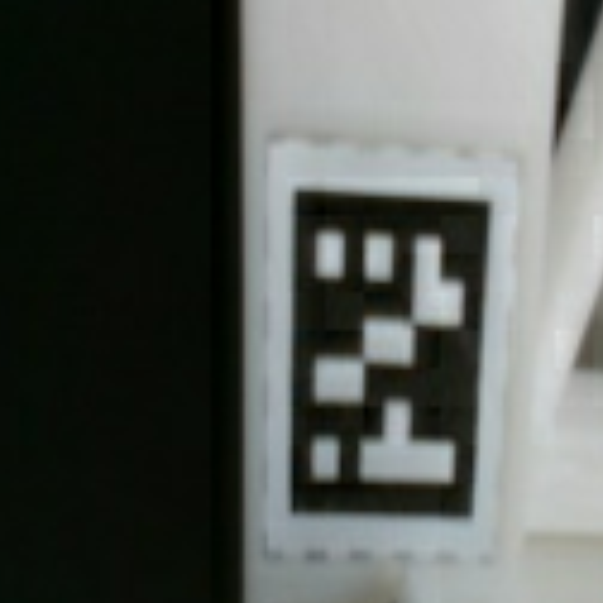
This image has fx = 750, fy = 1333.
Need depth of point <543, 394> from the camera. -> roughly 8.0 cm
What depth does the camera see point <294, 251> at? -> roughly 7.0 cm
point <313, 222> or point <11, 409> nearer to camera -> point <313, 222>
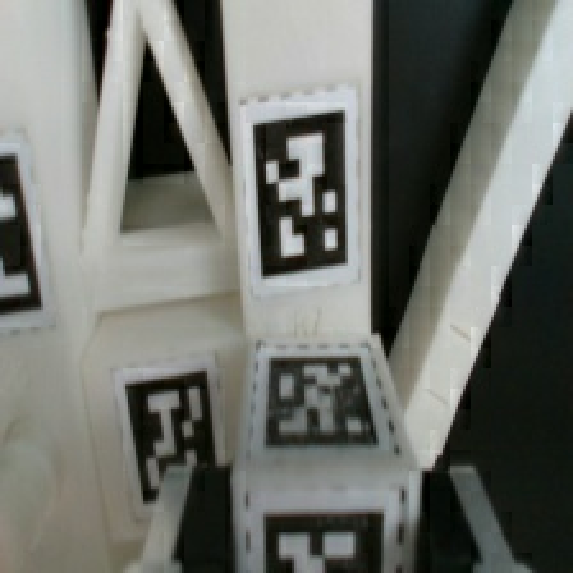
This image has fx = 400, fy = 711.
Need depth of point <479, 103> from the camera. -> roughly 18.0 cm
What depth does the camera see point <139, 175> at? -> roughly 18.3 cm
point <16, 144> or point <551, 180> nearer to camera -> point <16, 144>
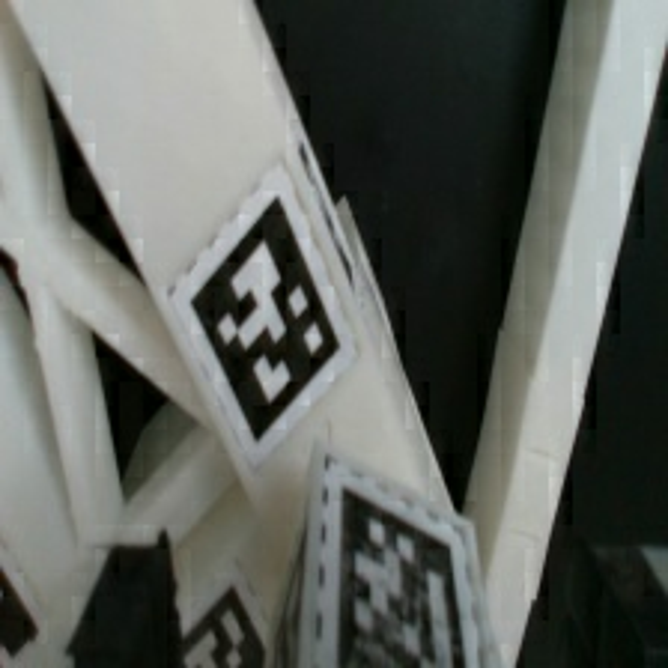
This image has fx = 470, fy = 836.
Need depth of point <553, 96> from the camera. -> roughly 17.7 cm
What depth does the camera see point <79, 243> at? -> roughly 9.6 cm
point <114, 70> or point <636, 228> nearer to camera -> point <114, 70>
